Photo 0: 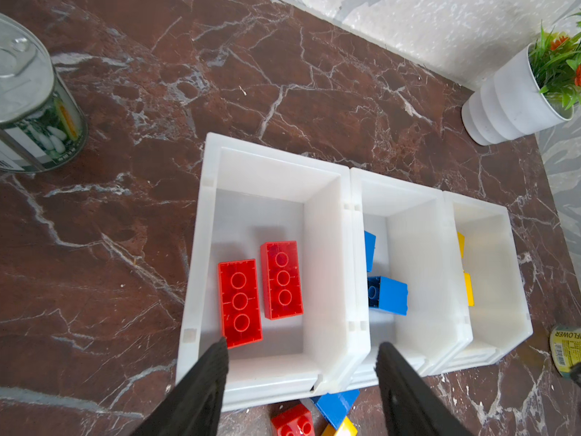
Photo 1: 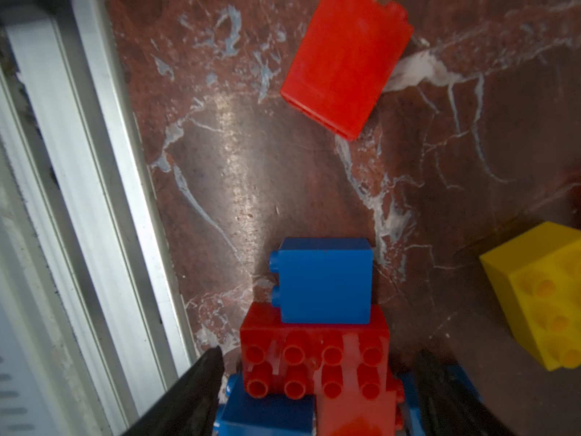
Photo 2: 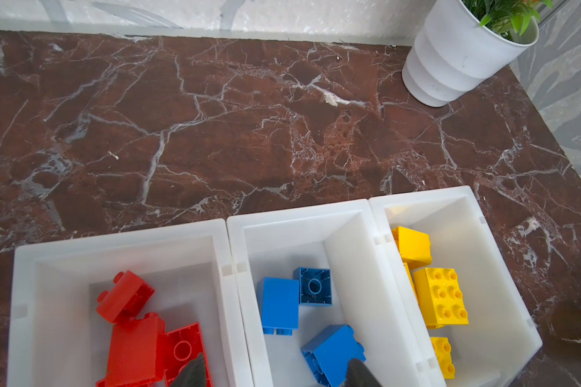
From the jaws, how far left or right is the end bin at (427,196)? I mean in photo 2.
Laterally, the end bin at (427,196) lies away from the gripper tips by 5.6 inches right.
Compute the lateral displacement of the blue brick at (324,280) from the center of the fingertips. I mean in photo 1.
Measured sideways from the fingers, the position of the blue brick at (324,280) is 0.2 inches right.
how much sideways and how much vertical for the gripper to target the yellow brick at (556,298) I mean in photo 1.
To face the yellow brick at (556,298) head-on, the hand should translate 3.8 inches right and 0.7 inches up.
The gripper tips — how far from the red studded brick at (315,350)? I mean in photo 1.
The red studded brick at (315,350) is located 0.4 inches from the end effector's fingertips.
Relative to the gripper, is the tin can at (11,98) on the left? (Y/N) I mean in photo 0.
Y
